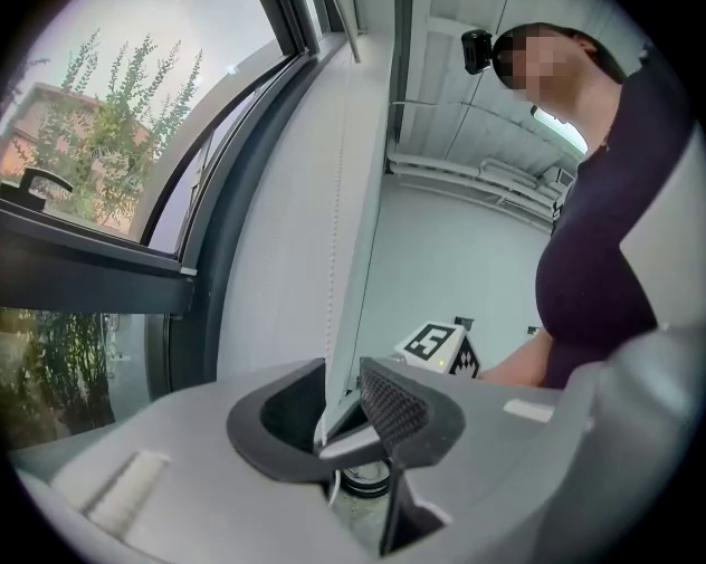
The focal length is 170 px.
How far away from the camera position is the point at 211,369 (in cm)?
24.5

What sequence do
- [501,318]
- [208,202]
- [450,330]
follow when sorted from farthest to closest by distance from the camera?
[501,318] → [208,202] → [450,330]

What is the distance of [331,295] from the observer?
0.251m

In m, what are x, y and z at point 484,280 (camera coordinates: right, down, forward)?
(1.560, -0.005, 1.727)

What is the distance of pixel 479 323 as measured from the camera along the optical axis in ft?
5.457

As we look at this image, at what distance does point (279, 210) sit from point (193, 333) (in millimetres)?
287

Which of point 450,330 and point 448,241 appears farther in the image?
point 448,241

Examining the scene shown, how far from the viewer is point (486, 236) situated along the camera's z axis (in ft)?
5.877

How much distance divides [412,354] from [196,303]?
36.3cm

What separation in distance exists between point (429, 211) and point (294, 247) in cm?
208.1

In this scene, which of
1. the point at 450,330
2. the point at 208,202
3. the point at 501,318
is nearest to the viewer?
the point at 450,330

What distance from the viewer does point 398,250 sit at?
184.0cm

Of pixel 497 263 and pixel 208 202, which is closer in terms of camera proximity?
pixel 208 202

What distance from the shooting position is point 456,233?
1824mm

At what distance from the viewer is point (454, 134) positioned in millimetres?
1259

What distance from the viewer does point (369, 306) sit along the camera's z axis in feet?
5.805

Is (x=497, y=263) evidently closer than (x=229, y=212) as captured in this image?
No

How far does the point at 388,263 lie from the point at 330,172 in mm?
1612

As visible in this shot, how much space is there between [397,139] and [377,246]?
1228 millimetres

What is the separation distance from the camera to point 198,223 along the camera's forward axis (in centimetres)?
21.5

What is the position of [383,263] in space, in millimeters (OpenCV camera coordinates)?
(338, -209, 1830)

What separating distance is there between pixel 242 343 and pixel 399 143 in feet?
6.778

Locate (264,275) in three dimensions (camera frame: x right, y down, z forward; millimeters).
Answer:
(-153, -11, 270)
